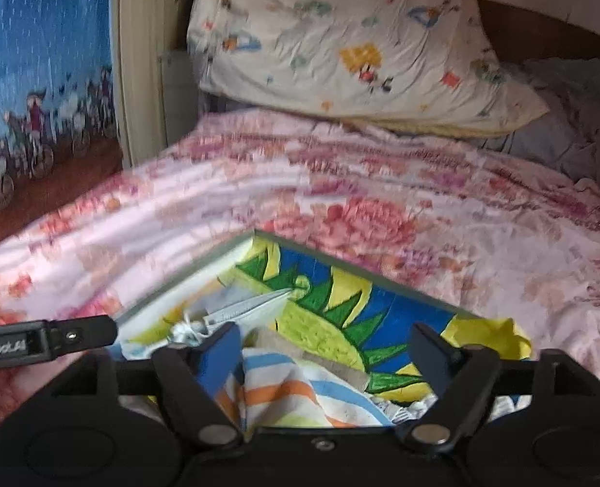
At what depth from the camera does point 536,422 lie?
52 millimetres

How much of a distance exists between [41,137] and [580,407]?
142.9cm

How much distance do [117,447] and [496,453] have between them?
0.065 m

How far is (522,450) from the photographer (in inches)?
1.81

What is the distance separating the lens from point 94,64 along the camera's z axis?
1183 millimetres

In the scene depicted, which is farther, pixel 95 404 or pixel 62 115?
pixel 62 115

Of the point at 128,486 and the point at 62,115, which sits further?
the point at 62,115

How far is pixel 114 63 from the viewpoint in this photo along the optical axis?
1.295 m

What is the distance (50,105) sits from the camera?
1019mm

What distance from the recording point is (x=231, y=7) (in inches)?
47.14

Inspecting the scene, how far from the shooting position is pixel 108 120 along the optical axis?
4.472ft

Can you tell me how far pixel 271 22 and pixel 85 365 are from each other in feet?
4.677

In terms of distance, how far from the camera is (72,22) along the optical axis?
985mm

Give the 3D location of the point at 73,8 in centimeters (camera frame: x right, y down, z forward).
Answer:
(-86.9, -89.4, 96.3)

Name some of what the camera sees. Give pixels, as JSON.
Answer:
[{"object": "box", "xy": [330, 286]}, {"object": "printed pillow", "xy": [339, 39]}, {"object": "flowered bedspread", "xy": [427, 223]}, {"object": "striped cloth", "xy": [291, 392]}, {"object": "white zipped pouch", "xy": [242, 312]}, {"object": "blue wall hanging", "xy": [24, 72]}]

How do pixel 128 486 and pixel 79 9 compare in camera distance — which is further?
pixel 79 9

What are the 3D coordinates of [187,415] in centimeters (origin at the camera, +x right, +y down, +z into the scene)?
(-2.3, 3.3, 6.4)

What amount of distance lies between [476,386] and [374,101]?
40.06 inches
